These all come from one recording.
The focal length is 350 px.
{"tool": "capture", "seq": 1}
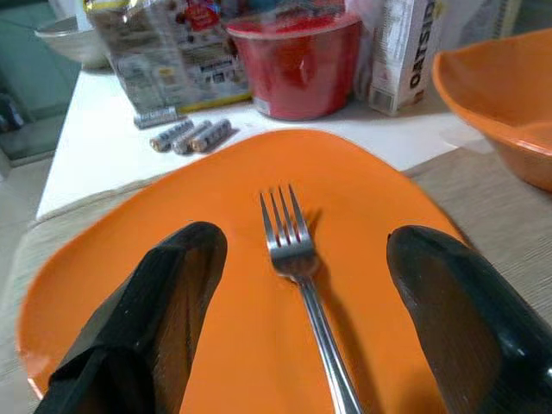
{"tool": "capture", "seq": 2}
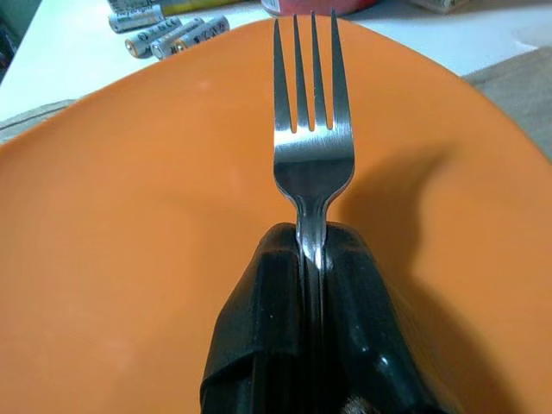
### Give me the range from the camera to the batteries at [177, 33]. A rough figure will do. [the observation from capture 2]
26cm

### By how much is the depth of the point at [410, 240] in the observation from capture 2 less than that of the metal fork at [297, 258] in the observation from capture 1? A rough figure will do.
8cm

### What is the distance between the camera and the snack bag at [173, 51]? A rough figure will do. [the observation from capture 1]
33cm

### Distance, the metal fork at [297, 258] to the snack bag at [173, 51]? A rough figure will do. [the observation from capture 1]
25cm

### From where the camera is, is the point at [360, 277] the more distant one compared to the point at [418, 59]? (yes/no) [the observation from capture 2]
No

